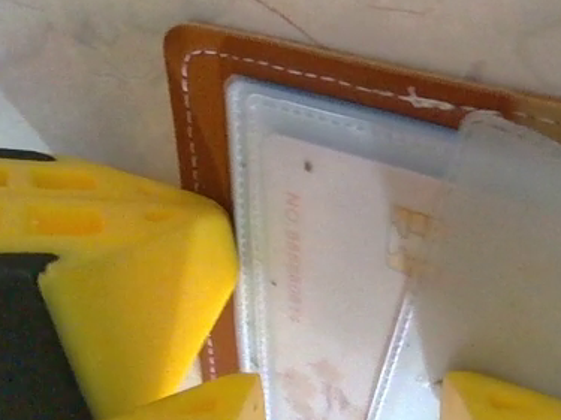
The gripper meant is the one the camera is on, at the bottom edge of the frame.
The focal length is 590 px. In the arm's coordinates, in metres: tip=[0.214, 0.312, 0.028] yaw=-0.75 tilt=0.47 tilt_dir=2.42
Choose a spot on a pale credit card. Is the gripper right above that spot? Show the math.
Pale credit card: at (320, 269)
Spot straight below the gripper: (376, 363)
Gap right in the image ~ -0.011 m
Gap up in the image ~ 0.016 m
Image right, in the arm's axes = (cos(yaw), sin(yaw)) = (cos(-0.75), sin(-0.75)) = (0.732, -0.682)
Image up, in the arm's axes = (-sin(yaw), cos(yaw)) = (0.682, 0.732)
Move = gap right * image right + gap up * image up = -0.011 * (0.732, -0.682) + 0.016 * (0.682, 0.732) = (0.003, 0.019) m
Target = tip + move = (0.214, 0.312) + (0.003, 0.019) = (0.217, 0.331) m
Distance to move = sqrt(0.003**2 + 0.019**2) = 0.019 m
Lined up (within 0.02 m)? 0.019 < 0.02, so yes
